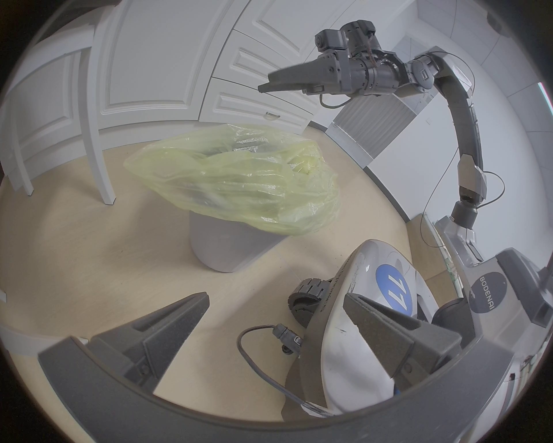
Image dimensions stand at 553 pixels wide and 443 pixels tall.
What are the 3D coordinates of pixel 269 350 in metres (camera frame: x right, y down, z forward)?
(-0.016, 0.283, 0.265)

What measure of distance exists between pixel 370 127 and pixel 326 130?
11.614ft

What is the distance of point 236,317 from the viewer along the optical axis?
28.1cm

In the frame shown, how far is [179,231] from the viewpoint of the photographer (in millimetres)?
324

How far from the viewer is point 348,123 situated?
4466 millimetres

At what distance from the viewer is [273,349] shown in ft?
0.885

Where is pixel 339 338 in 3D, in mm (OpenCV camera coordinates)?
(69, 128, 131)

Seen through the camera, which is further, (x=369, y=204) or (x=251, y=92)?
(x=369, y=204)

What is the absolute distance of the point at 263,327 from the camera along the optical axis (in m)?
0.279

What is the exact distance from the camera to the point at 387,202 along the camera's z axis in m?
1.830

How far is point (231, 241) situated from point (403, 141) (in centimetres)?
264.7

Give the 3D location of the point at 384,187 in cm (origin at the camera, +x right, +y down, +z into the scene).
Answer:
(166.0, -53.0, 197.2)

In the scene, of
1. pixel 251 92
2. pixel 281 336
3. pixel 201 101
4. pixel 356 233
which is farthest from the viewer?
pixel 356 233

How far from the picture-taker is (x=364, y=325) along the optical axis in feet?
0.213

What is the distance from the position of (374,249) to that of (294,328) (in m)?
0.268

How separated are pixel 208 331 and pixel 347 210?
0.900m

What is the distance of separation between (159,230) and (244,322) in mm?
286

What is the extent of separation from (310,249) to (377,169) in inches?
87.75

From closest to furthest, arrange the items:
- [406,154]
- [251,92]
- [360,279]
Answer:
[360,279] < [251,92] < [406,154]

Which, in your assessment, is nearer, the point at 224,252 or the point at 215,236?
the point at 215,236

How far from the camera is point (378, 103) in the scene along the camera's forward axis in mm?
3730

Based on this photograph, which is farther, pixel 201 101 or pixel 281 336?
pixel 201 101

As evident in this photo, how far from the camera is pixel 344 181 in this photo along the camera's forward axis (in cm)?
120.2
